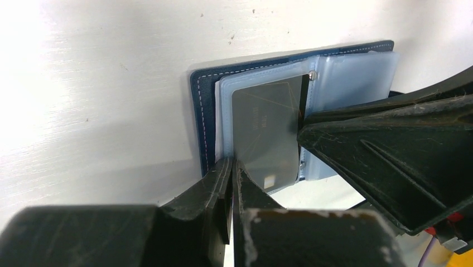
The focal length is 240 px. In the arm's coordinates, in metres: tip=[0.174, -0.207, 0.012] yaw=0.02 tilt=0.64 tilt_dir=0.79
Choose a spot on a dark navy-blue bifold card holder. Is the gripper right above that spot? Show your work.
Dark navy-blue bifold card holder: at (206, 76)
Going straight down, the gripper lands at: (226, 157)
Offset right in the picture ≈ -0.011 m
Offset up in the picture ≈ 0.053 m
Picture right, in the arm's axes = (cos(yaw), sin(yaw)) = (cos(0.02), sin(0.02)) = (1.000, 0.020)
Picture up, in the arm's axes = (-sin(yaw), cos(yaw)) = (-0.020, 1.000)
Move = offset right × picture right + offset up × picture up = -0.011 × (1.000, 0.020) + 0.053 × (-0.020, 1.000) = (-0.012, 0.053) m
Goal = tip + move = (0.174, -0.207) + (-0.012, 0.053) = (0.162, -0.154) m
Distance to move = √((-0.012)² + 0.053²) = 0.054 m
Lined up (within 0.02 m)? 0.054 ≥ 0.02, so no
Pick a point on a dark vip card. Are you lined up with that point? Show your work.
Dark vip card: at (268, 110)
Going straight down, the gripper lands at: (226, 157)
Offset right in the picture ≈ 0.026 m
Offset up in the picture ≈ 0.029 m
Picture right, in the arm's axes = (cos(yaw), sin(yaw)) = (cos(0.02), sin(0.02)) = (1.000, 0.020)
Picture up, in the arm's axes = (-sin(yaw), cos(yaw)) = (-0.020, 1.000)
Move = offset right × picture right + offset up × picture up = 0.026 × (1.000, 0.020) + 0.029 × (-0.020, 1.000) = (0.025, 0.030) m
Goal = tip + move = (0.174, -0.207) + (0.025, 0.030) = (0.199, -0.177) m
Distance to move = √(0.025² + 0.030²) = 0.039 m
Lined up (within 0.02 m)? 0.039 ≥ 0.02, so no
